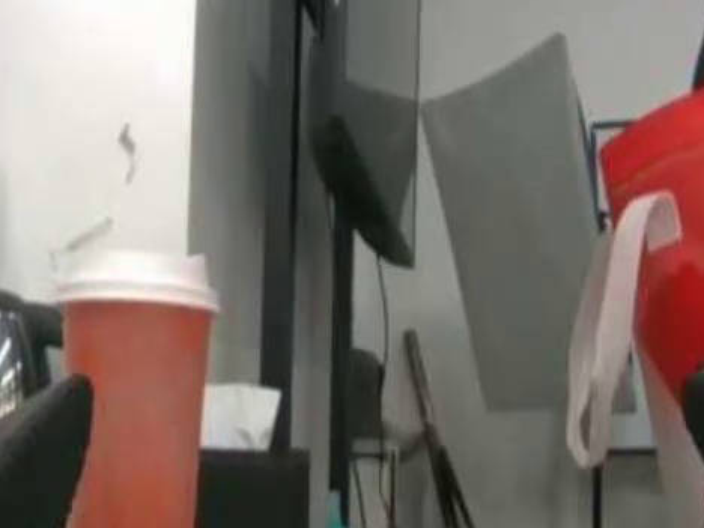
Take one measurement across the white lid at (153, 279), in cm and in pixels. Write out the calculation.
Physical size ≈ 7.0 cm
Opposite edges: (67, 275), (208, 283)
Size in the image = √((208 − 67)² + (283 − 275)²) = 141 px
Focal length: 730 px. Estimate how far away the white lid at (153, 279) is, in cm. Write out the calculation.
Depth = focal length × physical size ÷ size in the image = 730 × 7.0 ÷ 141 = 36.2 cm
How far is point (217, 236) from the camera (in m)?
1.094
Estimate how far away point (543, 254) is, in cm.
182.9
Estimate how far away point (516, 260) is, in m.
1.910
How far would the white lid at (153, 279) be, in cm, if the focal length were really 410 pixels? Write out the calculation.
Depth = focal length × physical size ÷ size in the image = 410 × 7.0 ÷ 141 = 20.4 cm
